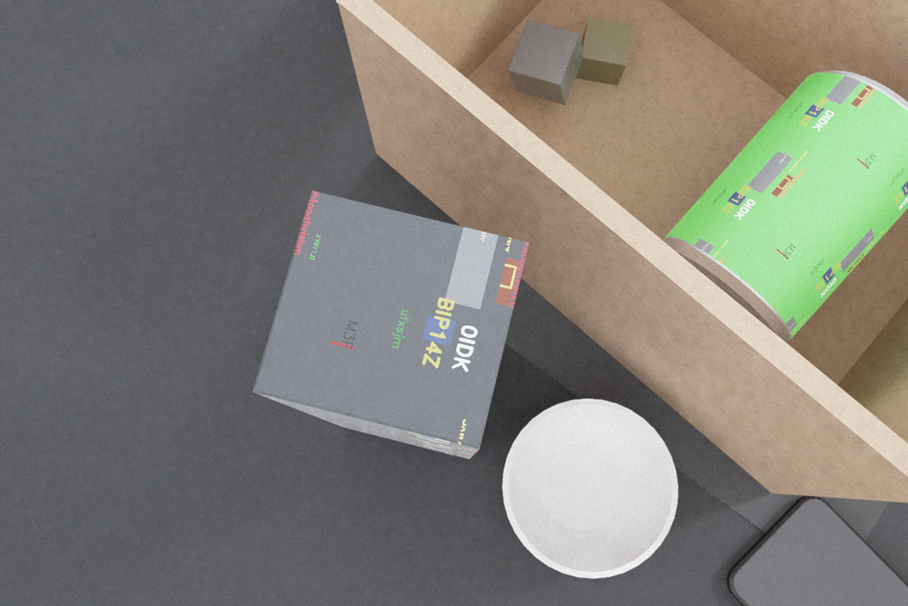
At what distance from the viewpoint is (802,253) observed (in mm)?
367

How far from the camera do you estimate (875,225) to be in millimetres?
375

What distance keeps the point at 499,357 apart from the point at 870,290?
0.321 meters

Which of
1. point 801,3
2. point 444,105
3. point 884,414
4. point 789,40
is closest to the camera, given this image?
point 444,105

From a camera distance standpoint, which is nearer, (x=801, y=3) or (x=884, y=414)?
(x=884, y=414)

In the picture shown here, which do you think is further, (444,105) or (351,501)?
(351,501)

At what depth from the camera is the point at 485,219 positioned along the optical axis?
45.3cm

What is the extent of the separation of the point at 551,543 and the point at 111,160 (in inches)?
13.44

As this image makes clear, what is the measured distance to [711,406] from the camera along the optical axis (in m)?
0.425

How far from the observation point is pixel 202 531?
0.474 m

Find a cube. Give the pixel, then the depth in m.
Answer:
(604, 50), 0.496 m

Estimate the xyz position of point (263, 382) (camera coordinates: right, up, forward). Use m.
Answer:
(-0.059, -0.025, 0.267)

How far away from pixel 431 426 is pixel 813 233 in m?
0.203

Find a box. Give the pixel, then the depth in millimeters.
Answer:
(392, 323), 270 millimeters

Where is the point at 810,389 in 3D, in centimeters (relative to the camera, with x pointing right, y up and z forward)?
(13.2, -3.2, 31.7)

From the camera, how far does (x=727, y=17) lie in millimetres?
497

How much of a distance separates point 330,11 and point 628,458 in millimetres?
325

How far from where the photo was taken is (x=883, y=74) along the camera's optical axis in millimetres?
443

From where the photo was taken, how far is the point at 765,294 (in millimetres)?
367
